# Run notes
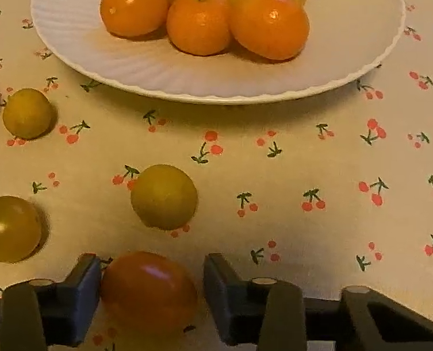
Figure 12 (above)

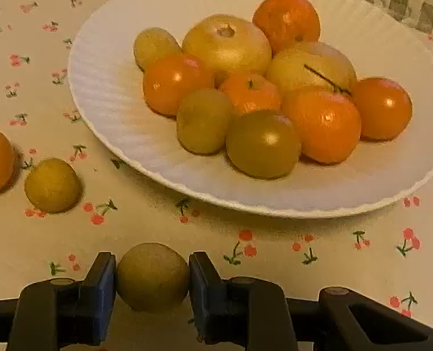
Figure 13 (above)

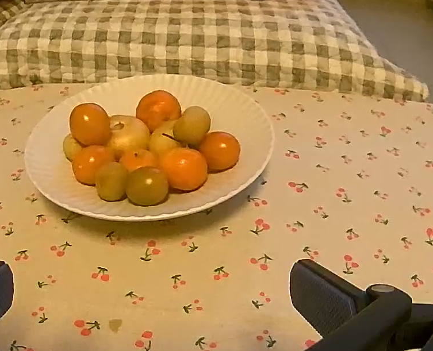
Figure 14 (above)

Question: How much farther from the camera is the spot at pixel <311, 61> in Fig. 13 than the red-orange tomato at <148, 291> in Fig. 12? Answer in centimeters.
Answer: 8.2 cm

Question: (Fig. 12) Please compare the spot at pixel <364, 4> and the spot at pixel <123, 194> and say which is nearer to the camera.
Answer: the spot at pixel <123, 194>

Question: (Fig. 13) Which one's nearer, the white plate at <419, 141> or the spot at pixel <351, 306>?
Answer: the spot at pixel <351, 306>

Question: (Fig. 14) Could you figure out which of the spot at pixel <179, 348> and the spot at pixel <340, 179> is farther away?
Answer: the spot at pixel <340, 179>

